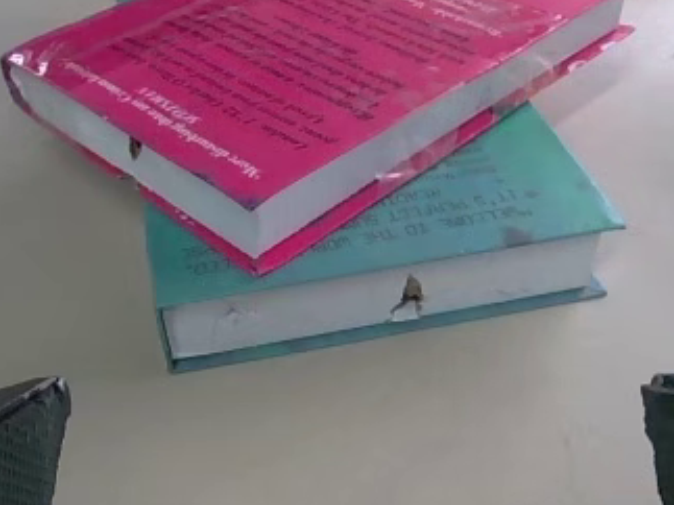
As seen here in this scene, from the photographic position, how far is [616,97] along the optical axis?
1.442ft

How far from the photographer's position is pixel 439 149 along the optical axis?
31.8 cm

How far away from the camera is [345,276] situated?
276 mm

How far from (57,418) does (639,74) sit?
0.422 m

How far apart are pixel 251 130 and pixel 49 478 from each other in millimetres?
207

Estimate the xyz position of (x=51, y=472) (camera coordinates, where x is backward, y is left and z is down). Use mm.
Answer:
(-94, 34, 26)

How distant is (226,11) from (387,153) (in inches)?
4.90

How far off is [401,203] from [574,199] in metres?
0.063

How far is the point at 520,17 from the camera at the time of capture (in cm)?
36.6

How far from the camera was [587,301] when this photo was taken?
314 millimetres

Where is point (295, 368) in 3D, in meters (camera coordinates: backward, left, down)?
(-0.284, 0.015, 0.041)

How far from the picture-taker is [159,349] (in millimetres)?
290

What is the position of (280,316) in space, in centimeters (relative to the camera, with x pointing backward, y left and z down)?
(-28.2, 2.0, 2.2)

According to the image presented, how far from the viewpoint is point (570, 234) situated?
0.290 meters

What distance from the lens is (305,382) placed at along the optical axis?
27.9 centimetres

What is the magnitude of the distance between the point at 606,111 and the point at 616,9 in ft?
0.168

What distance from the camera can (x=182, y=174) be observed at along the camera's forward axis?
0.896 ft

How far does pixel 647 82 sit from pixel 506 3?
4.55 inches
